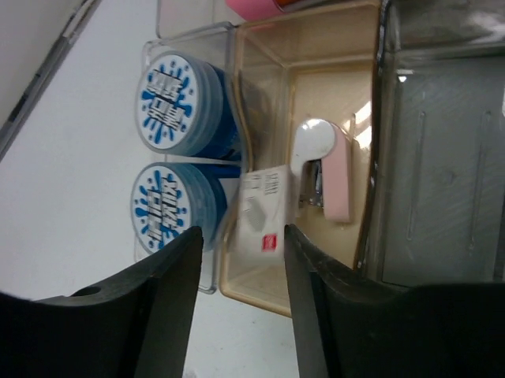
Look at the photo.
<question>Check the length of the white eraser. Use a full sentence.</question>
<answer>Physically, the white eraser is about 5.6 centimetres in length.</answer>
